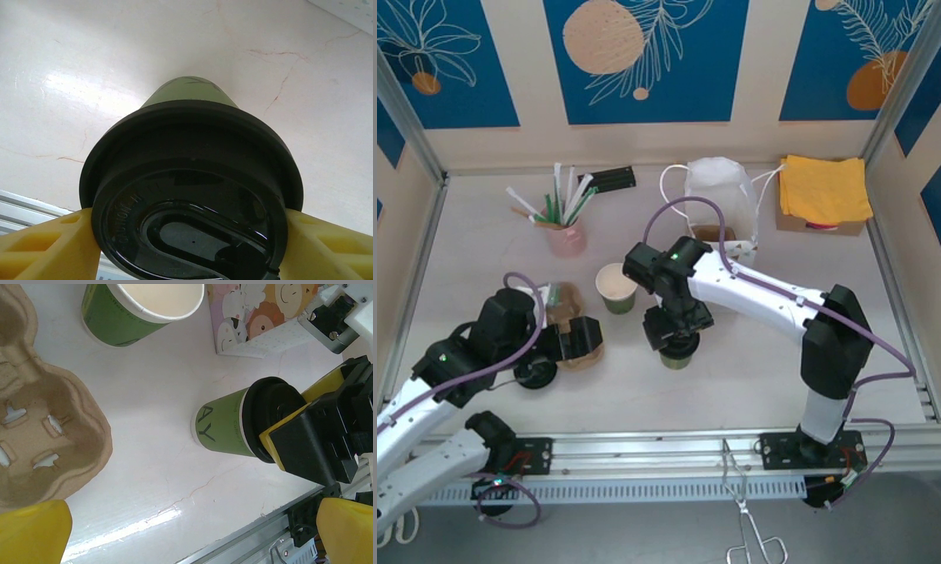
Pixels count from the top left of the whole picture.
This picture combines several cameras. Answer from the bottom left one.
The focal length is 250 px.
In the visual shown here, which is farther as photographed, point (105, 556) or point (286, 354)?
point (286, 354)

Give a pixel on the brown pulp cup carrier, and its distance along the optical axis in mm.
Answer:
(32, 426), 219 mm

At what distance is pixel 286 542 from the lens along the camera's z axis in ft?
1.39

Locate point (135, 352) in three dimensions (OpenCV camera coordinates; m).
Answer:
(-0.060, -0.084, 0.287)

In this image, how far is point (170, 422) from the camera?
30.7cm

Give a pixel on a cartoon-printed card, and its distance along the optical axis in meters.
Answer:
(264, 307), 0.289 meters

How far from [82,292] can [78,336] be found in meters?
0.05

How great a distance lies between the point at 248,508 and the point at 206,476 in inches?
3.94

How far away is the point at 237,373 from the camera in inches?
15.29

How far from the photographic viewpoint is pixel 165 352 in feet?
1.02

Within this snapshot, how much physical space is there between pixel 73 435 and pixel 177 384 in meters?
0.14

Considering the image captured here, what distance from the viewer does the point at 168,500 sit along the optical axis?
29.6 cm

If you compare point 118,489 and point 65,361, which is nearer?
point 65,361

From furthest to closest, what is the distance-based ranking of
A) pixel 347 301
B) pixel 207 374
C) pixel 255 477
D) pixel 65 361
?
pixel 255 477 > pixel 207 374 > pixel 65 361 > pixel 347 301

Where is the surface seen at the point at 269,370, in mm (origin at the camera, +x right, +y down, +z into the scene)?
(148, -95, 438)

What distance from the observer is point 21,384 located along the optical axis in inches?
7.26

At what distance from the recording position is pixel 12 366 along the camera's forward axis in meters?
0.18

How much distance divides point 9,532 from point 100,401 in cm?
20.2

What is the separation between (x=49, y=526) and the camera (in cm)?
8.3
